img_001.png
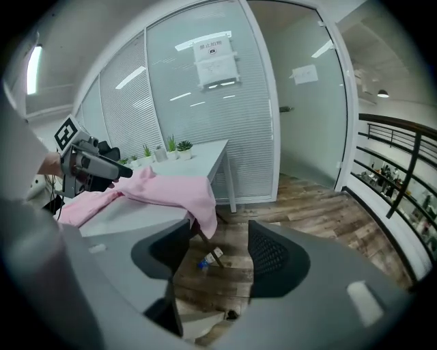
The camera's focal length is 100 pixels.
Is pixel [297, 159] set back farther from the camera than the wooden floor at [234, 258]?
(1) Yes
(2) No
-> (1)
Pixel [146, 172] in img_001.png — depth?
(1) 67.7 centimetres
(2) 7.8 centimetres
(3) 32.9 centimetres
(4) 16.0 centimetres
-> (3)
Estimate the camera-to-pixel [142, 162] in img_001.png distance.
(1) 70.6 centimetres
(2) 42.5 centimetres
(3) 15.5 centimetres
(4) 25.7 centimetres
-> (1)
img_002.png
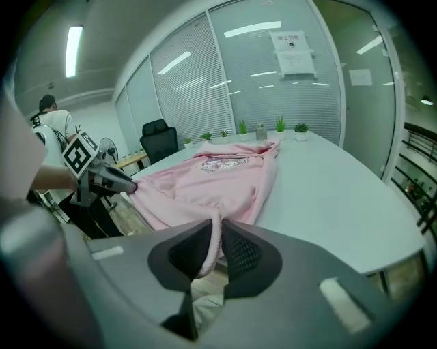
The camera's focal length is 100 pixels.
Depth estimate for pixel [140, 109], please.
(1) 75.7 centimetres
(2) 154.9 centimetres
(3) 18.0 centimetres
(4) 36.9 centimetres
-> (2)
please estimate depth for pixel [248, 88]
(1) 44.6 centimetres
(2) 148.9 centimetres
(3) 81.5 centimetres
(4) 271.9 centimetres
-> (3)
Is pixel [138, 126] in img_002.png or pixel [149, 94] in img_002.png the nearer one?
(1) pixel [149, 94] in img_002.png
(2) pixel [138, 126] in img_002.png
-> (1)
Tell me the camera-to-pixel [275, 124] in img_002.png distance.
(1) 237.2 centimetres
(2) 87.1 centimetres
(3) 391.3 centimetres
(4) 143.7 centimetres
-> (2)
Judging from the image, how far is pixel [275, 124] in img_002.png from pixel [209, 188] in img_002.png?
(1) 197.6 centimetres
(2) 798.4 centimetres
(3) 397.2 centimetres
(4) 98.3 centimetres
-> (4)
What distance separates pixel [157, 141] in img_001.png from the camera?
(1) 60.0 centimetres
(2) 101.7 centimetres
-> (2)
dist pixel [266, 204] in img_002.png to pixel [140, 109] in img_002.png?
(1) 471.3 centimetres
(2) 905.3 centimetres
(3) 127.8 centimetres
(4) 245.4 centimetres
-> (4)
